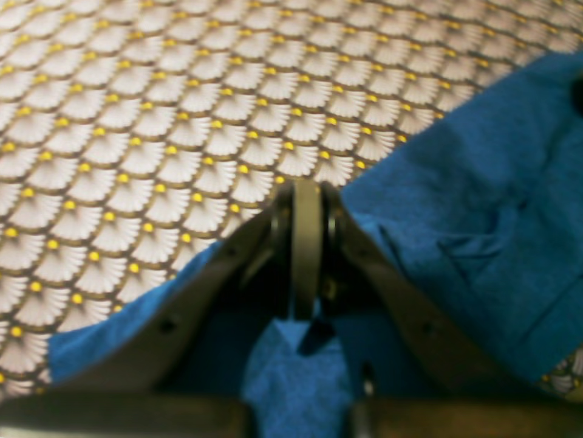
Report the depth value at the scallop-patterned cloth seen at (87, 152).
Maybe 23.5 centimetres.
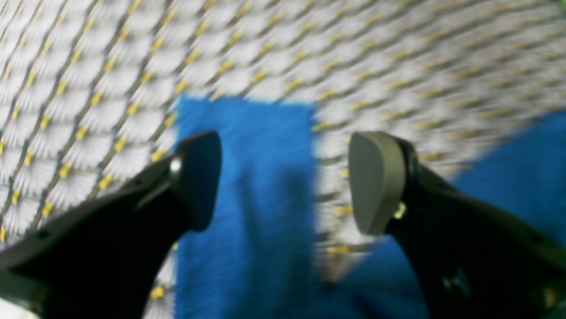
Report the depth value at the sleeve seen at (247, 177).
Maybe 15.9 centimetres.
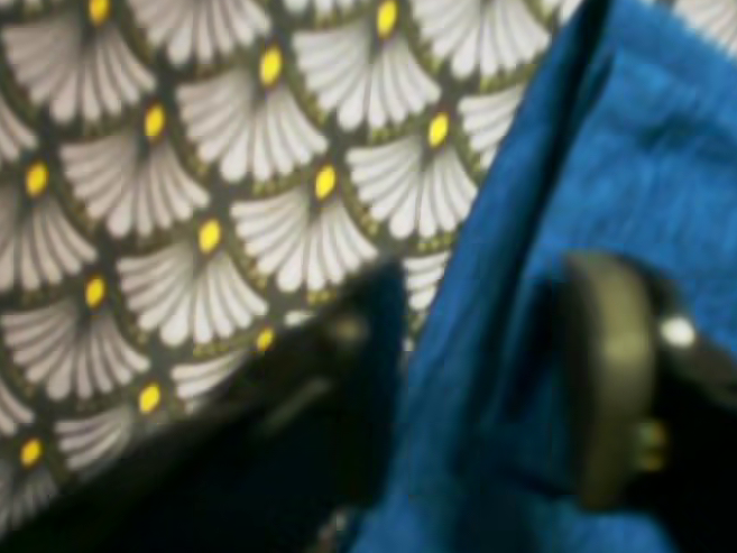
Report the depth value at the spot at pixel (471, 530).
Maybe 13.3 centimetres.
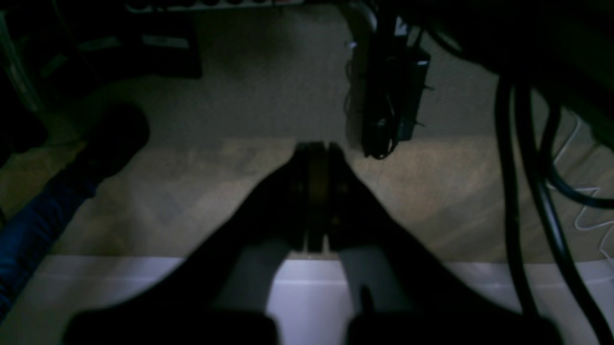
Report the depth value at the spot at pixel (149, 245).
Maybe 69.7 centimetres.
